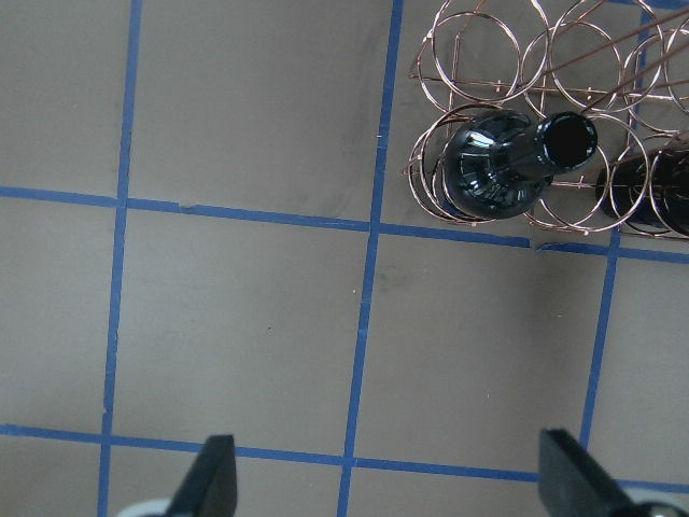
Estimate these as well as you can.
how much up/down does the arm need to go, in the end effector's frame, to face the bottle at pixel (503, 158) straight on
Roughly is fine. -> up 10 cm
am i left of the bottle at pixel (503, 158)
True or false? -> true
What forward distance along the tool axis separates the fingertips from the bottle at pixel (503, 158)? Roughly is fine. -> 13 cm
